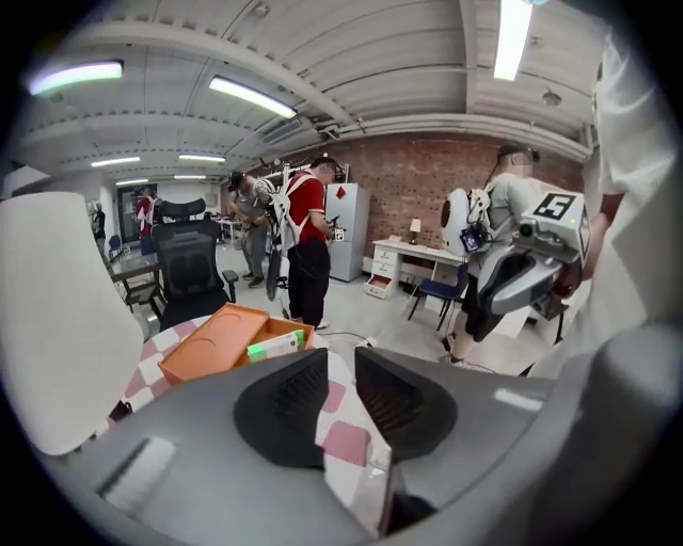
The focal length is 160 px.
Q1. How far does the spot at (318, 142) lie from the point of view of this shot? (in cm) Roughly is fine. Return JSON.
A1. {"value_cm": 271}

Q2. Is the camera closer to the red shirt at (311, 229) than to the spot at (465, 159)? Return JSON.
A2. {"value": true}

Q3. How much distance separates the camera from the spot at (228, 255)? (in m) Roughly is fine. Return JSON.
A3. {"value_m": 3.45}

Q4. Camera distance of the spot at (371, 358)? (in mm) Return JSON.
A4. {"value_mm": 89}

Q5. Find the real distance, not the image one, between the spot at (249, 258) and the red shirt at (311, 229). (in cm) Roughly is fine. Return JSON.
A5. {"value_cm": 153}

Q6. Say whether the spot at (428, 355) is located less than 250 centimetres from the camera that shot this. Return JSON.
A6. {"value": true}

